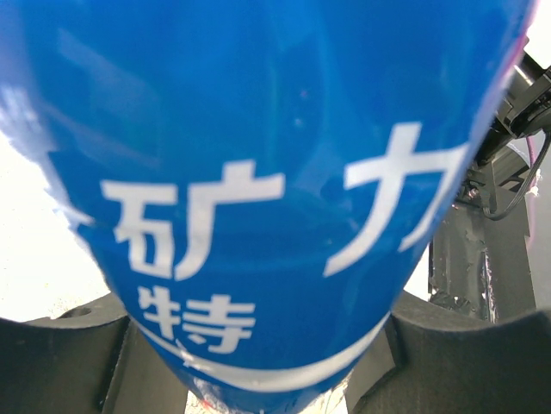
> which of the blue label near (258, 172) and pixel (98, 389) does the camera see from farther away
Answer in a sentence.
When the blue label near (258, 172) and pixel (98, 389) are compared by camera distance, the farther is pixel (98, 389).
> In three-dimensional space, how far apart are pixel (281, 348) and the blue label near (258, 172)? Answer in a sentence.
Taking depth into account, pixel (281, 348) and the blue label near (258, 172) are 0.036 metres apart.
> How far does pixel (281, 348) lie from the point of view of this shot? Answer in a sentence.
Looking through the camera, pixel (281, 348) is about 0.062 metres away.
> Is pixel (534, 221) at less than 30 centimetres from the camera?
No.
